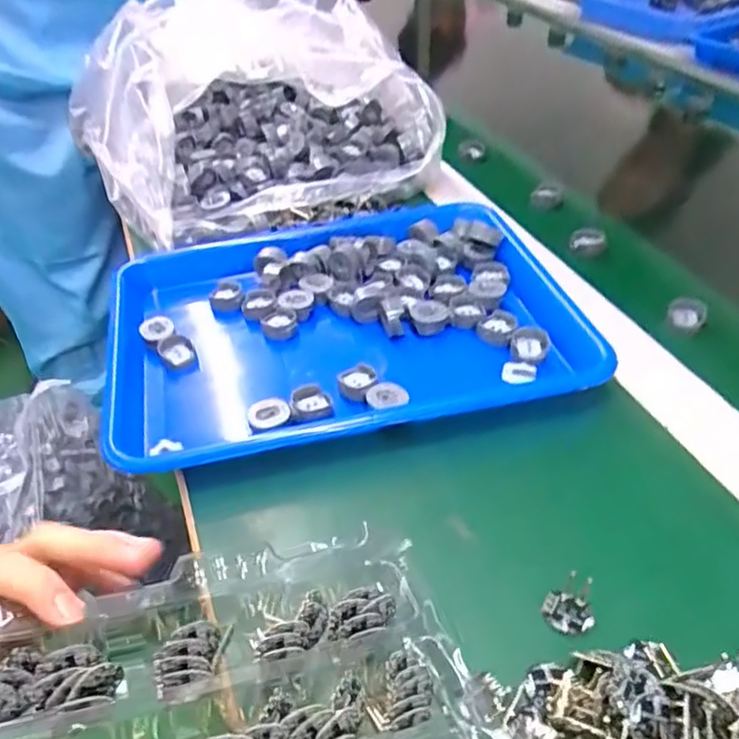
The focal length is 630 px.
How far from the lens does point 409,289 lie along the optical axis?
19.86 inches

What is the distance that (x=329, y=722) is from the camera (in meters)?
0.240

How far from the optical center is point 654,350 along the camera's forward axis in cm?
45.5

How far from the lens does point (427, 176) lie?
0.640 metres

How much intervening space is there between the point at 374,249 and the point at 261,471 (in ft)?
0.779

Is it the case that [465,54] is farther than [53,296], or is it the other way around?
[465,54]

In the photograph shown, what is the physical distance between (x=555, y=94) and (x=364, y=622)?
1.744 m

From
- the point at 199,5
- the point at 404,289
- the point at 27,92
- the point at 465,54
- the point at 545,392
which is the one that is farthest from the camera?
the point at 465,54

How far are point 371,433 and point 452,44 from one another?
90.93 inches

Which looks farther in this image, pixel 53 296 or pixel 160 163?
pixel 53 296

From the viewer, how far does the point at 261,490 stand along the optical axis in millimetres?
386

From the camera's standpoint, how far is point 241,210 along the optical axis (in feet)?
1.866

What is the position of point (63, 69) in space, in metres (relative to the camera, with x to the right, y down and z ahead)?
(-0.407, -0.395, 0.848)

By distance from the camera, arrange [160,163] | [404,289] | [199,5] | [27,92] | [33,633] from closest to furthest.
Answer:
[33,633]
[404,289]
[160,163]
[199,5]
[27,92]

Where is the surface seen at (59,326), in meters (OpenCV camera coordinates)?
(-0.590, -0.080, 1.171)

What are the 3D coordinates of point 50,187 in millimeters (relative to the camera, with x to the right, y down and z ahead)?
(-494, -278, 970)

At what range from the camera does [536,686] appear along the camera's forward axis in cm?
28.2

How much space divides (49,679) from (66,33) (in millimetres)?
878

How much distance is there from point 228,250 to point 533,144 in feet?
4.970

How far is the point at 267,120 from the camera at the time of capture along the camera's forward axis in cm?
69.8

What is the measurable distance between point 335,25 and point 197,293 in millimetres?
375

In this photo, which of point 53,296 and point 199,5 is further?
point 53,296

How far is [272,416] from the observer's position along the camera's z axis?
16.00 inches
